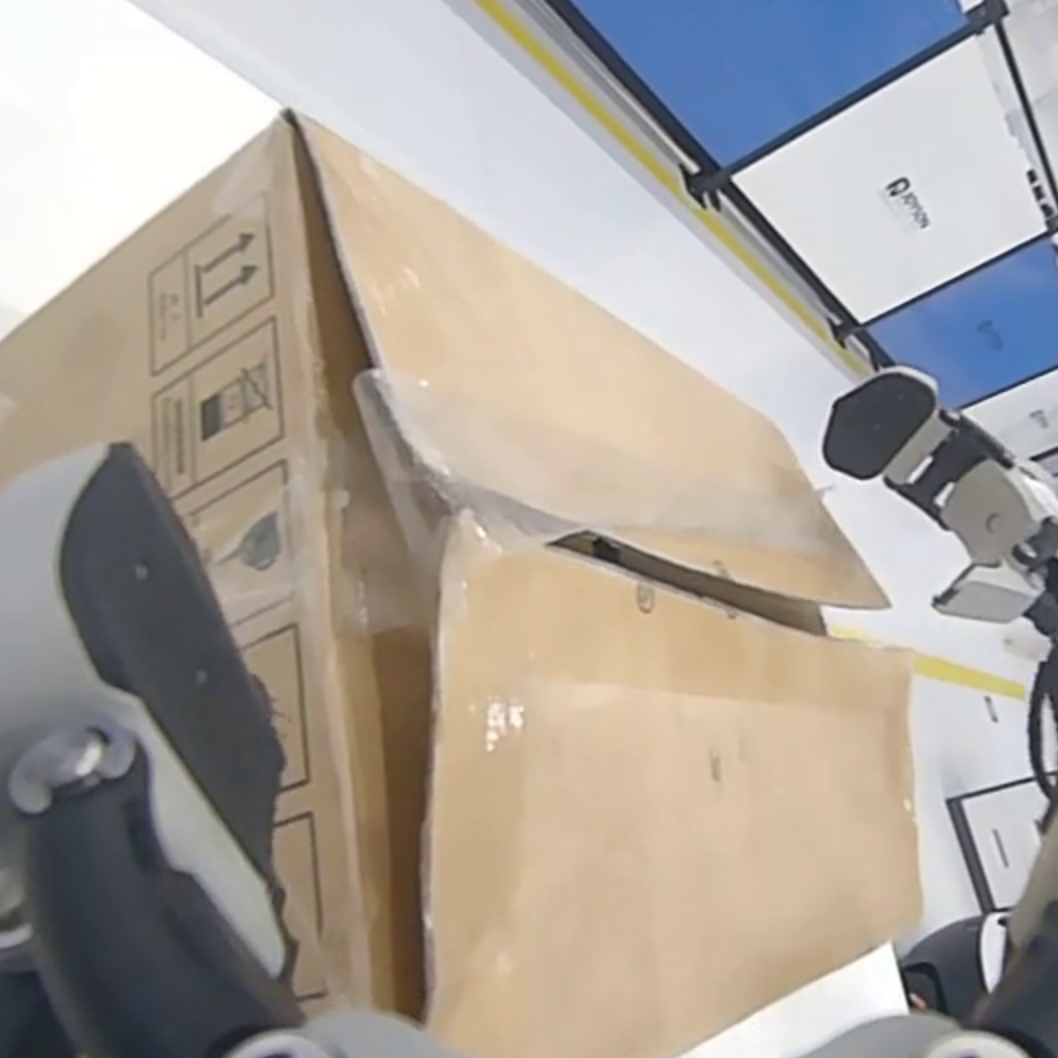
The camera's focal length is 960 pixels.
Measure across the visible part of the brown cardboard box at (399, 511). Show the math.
Actual size ≈ 27.1 cm
Edge pixels: (182, 198), (747, 1011)
Apparent size = sqrt((747 - 182)^2 + (1011 - 198)^2) = 990 px
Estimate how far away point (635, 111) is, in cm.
304.5
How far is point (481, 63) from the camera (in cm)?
231.2
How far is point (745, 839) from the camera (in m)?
0.285
